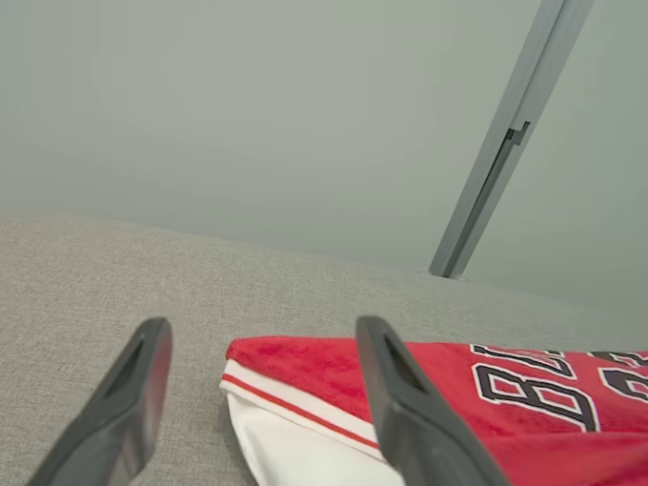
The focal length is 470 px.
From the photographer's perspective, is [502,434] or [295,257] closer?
[502,434]

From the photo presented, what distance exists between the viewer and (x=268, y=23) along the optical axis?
2.111ft

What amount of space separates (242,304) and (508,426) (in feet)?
0.65

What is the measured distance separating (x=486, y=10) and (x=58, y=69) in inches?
22.96

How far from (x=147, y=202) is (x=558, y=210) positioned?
2.176ft

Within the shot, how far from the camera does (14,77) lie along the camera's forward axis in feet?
2.06

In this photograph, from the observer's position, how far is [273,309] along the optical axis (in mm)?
353

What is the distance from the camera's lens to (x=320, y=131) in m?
0.71

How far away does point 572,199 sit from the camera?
0.80m

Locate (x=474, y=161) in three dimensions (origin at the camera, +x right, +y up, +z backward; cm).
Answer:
(22.9, 12.3, -75.3)

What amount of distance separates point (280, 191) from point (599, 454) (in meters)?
0.57

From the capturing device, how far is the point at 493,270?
845mm

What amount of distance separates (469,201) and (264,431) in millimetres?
640

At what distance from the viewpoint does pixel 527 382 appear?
0.27 m

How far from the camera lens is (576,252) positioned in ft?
2.75

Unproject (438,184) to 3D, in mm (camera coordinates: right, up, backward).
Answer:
(180, 90, -763)

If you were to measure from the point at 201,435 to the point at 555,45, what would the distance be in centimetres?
71.0

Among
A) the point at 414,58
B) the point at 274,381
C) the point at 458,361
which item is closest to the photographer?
the point at 274,381

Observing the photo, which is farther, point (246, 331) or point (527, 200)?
point (527, 200)

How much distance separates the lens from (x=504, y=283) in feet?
2.80

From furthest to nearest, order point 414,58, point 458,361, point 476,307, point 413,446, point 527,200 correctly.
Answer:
point 527,200, point 414,58, point 476,307, point 458,361, point 413,446

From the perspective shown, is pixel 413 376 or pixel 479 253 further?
pixel 479 253

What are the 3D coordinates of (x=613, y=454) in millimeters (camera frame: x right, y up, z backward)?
(148, -108, -237)
